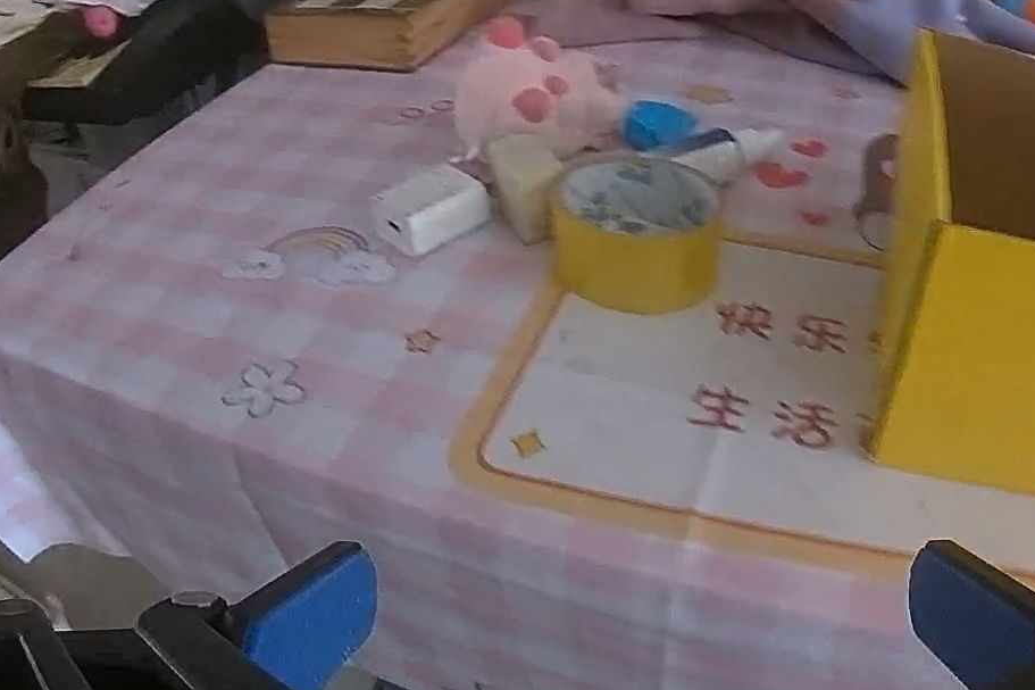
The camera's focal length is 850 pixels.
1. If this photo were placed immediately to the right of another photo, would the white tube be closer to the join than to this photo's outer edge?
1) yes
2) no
2)
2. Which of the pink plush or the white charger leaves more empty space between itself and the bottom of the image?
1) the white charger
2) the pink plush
2)
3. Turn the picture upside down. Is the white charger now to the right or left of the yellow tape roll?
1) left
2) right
2)
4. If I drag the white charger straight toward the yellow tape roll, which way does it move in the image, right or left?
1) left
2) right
2)
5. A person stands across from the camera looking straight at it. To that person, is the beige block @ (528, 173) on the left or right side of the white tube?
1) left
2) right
2)
